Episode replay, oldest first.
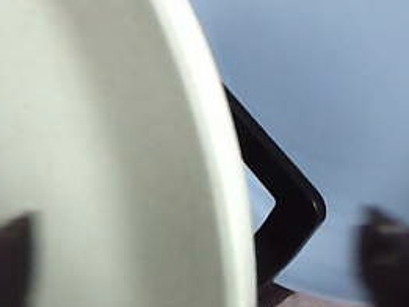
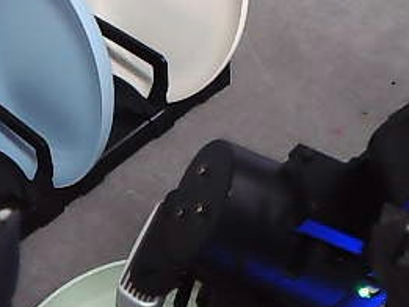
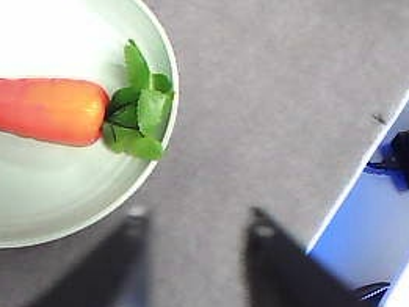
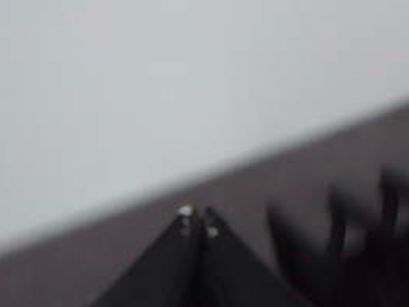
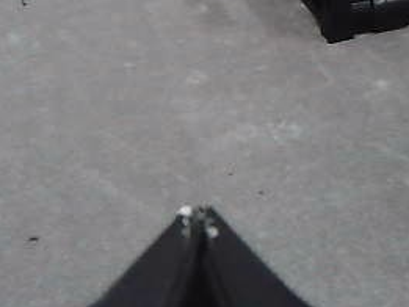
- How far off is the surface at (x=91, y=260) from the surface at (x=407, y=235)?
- 12.9 cm
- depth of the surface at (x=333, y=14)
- 41.3 cm
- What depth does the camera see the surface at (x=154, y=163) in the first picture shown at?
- 14.1 cm
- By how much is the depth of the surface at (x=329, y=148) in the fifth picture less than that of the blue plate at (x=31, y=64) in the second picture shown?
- 26.3 cm
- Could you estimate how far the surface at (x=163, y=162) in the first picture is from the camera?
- 13.6 cm
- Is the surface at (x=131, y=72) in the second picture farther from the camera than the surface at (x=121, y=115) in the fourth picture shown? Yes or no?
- no
